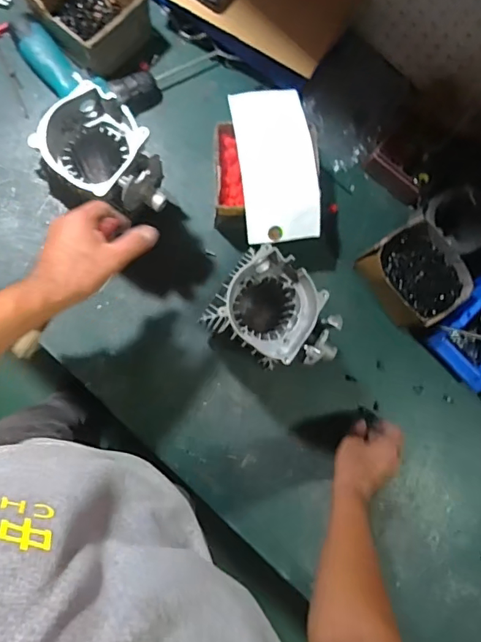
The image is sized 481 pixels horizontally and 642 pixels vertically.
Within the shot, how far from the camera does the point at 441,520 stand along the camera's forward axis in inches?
30.97

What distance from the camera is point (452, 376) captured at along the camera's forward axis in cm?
79.6

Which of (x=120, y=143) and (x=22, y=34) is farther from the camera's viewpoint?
(x=22, y=34)

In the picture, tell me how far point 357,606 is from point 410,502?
33.5 cm

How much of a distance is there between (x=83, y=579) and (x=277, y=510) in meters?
0.562

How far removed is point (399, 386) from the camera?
78.3 cm

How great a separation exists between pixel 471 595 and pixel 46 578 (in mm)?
785

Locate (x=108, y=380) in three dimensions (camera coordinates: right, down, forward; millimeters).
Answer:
(-204, 91, 730)

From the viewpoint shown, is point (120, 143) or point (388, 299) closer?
point (120, 143)

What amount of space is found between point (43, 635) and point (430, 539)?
0.735 m

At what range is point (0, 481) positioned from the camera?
0.922 feet

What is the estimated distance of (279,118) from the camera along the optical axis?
68.4 cm

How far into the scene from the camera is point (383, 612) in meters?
0.483

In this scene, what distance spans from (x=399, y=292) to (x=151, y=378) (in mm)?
402

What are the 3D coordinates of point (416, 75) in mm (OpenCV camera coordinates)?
(301, -422, 800)

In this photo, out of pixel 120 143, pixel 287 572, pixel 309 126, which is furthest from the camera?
pixel 287 572

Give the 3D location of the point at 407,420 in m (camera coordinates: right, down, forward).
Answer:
(0.269, 0.160, 0.782)

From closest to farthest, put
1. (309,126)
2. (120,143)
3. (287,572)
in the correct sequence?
(120,143) → (309,126) → (287,572)

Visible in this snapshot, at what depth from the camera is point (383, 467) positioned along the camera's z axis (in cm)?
67.5

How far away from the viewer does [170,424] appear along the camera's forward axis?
73.6 cm

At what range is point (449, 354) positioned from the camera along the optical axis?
78.7cm

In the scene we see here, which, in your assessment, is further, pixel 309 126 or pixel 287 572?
pixel 287 572

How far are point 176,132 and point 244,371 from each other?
1.348 feet
